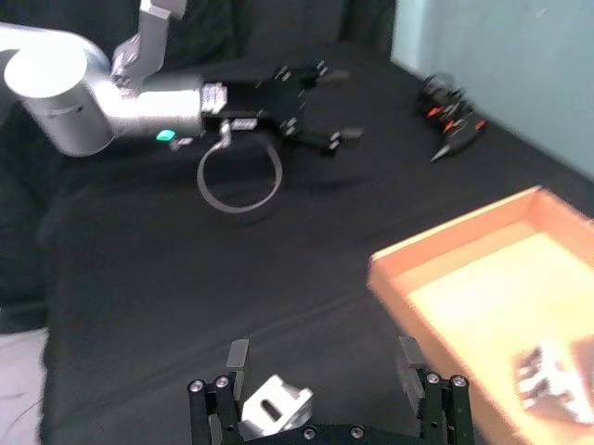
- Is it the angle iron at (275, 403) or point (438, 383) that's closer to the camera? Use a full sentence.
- Of the angle iron at (275, 403) and point (438, 383), nearest the camera position is point (438, 383).
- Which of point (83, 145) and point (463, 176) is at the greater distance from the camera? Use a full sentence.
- Between point (83, 145) and point (463, 176), the object deeper in the scene is point (463, 176).
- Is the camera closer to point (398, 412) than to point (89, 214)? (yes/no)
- Yes.
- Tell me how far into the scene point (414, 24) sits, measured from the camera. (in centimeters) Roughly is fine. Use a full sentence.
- In camera coordinates, point (414, 24) has a depth of 101 centimetres.
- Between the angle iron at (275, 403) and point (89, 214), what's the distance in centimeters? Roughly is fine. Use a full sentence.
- The distance separating the angle iron at (275, 403) and point (89, 214) is roughly 30 centimetres.
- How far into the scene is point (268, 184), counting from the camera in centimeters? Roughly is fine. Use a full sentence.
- The camera sees point (268, 184) at a depth of 44 centimetres.
